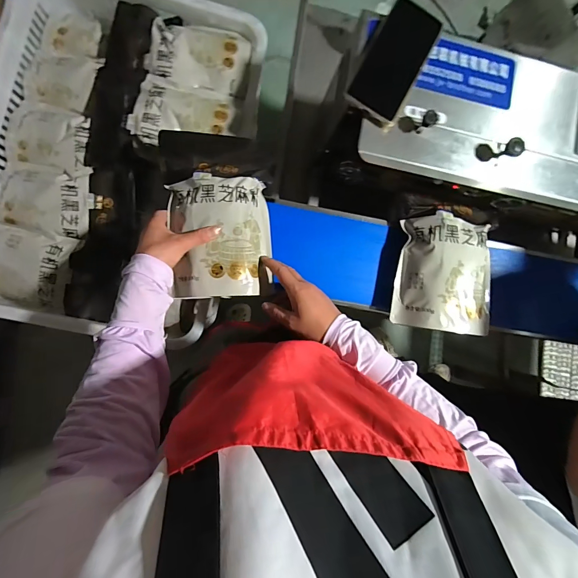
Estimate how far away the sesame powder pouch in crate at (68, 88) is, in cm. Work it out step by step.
Opposite edges: (24, 84), (94, 84)
True span ≈ 12.4 cm
Span in the image = 94 − 24 = 70 px
Focal length ≈ 330 px
Depth = focal length × true span / span in the image = 330 × 12.4 / 70 = 58.5 cm
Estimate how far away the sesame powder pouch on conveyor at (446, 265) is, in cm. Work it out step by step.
Opposite edges: (439, 209), (439, 331)
True span ≈ 18.7 cm
Span in the image = 331 − 209 = 122 px
Depth = focal length × true span / span in the image = 330 × 18.7 / 122 = 50.6 cm
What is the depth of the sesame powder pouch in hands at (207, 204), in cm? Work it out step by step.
Opposite edges: (209, 134), (226, 297)
True span ≈ 24.0 cm
Span in the image = √((226 − 209)² + (297 − 134)²) = 164 px
Depth = focal length × true span / span in the image = 330 × 24.0 / 164 = 48.3 cm
